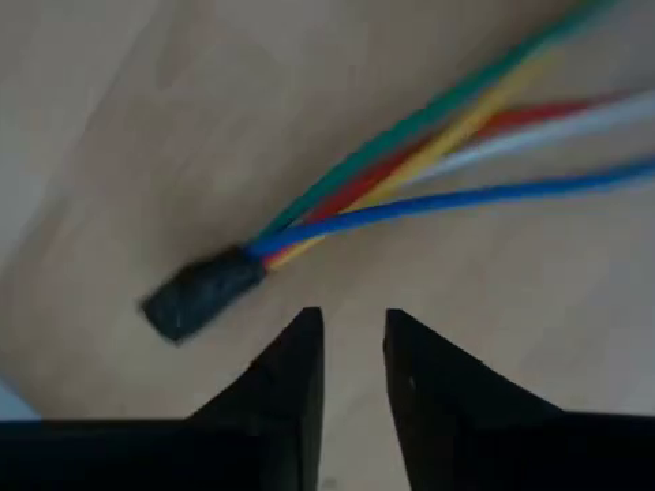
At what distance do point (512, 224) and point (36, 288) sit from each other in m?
0.186

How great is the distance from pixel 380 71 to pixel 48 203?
131 millimetres

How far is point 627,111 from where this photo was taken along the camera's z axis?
0.153 meters

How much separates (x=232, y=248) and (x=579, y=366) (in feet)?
0.499

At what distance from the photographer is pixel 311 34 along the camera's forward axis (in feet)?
0.505

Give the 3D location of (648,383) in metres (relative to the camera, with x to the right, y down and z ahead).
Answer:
(0.138, 0.059, 0.194)

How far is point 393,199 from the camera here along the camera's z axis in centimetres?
16.4

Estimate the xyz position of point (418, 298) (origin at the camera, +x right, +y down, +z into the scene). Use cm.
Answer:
(3.6, 2.1, 17.8)

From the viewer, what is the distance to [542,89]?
0.151m

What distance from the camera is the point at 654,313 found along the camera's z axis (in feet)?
0.619

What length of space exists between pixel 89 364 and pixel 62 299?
28mm

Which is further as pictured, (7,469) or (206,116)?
(206,116)

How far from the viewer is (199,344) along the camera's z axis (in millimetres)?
174

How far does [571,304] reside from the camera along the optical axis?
0.185 metres

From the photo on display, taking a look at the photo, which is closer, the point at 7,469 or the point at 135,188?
the point at 7,469

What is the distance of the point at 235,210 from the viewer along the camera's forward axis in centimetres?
16.6

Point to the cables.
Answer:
(497,142)
